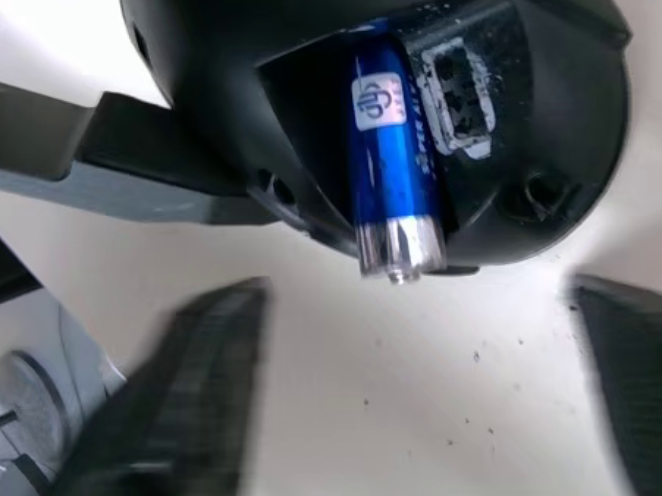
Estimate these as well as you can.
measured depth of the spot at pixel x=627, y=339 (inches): 3.3
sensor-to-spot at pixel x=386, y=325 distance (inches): 5.1
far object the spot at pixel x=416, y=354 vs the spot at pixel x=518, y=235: spot at pixel x=416, y=354
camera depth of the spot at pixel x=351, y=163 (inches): 3.6
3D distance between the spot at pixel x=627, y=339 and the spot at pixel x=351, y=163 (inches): 2.0
